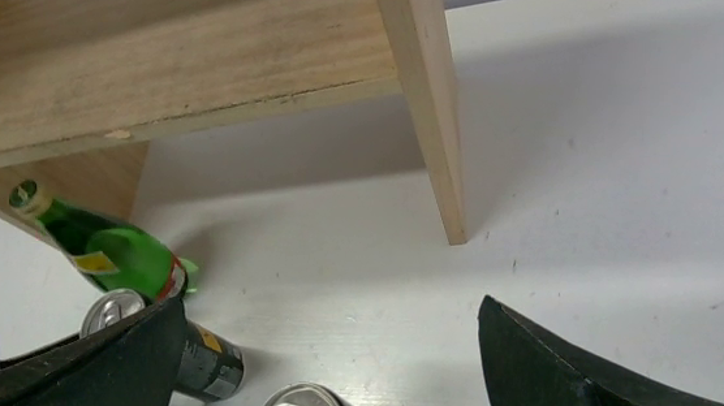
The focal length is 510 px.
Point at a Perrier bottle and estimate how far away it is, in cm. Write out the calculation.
Location: (112, 251)
Endpoints: (17, 212), (185, 288)
Apparent size = sqrt((185 - 17)**2 + (288 - 212)**2) = 184 px
Actual size ~ 15.7 cm
Depth = focal length * actual size / apparent size = 510 * 15.7 / 184 = 43.5 cm
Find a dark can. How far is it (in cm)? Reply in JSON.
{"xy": [211, 374], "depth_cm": 42.6}
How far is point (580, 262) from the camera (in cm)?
41.9
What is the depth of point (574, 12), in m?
0.533
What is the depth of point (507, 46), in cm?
54.0
